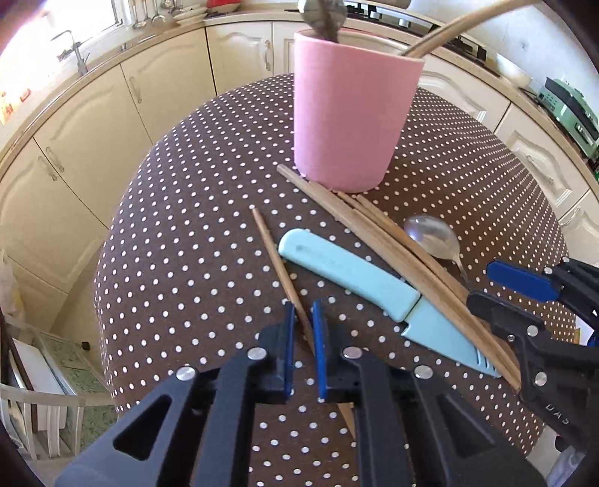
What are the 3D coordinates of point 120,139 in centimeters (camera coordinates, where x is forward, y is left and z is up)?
(66.1, 76.4, 47.1)

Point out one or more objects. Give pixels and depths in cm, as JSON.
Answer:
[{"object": "lone chopstick", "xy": [279, 266], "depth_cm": 13.7}]

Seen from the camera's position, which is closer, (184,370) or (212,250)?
(184,370)

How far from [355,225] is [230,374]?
0.377 feet

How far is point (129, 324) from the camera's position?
11.5 centimetres

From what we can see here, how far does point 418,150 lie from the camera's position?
0.202 metres

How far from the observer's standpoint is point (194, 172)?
0.174 metres

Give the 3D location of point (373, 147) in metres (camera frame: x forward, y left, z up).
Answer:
(0.133, -0.046, 0.067)

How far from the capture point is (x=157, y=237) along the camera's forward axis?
14.5cm

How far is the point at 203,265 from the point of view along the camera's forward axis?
0.449ft

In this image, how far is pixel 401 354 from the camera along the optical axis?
116 mm

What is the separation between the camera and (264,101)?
23.2 cm

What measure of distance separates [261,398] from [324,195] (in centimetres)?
13.1

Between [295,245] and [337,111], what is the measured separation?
0.272 feet

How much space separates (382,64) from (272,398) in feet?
0.487

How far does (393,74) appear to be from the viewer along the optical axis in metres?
0.084

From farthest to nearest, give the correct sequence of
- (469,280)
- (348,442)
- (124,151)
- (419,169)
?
(124,151) → (419,169) → (469,280) → (348,442)

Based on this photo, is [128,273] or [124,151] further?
[124,151]
